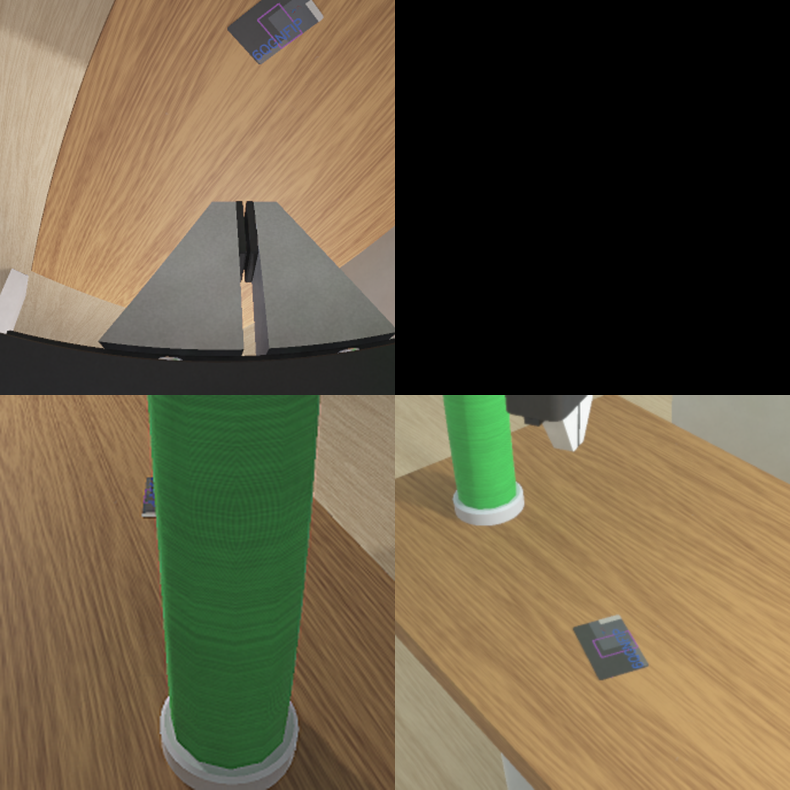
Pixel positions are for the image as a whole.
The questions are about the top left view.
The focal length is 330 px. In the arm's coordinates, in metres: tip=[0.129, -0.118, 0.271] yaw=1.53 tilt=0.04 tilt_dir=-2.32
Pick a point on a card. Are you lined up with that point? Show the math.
Card: at (275, 21)
Going straight down, the gripper lands at: (231, 13)
Error right in the picture ≈ 0.045 m
Error up in the picture ≈ -0.005 m
Picture right, in the arm's axes = (cos(yaw), sin(yaw)) = (cos(1.53), sin(1.53)) = (0.041, 0.999)
Picture up, in the arm's axes = (-sin(yaw), cos(yaw)) = (-0.999, 0.041)
Move = error right * picture right + error up * picture up = 0.045 * (0.041, 0.999) + (-0.005) * (-0.999, 0.041) = (0.007, 0.045) m
Goal = tip + move = (0.129, -0.118) + (0.007, 0.045) = (0.136, -0.073) m
Distance to move = sqrt(0.007^2 + 0.045^2) = 0.046 m
Lined up (within 0.02 m)? 0.046 >= 0.02, so no
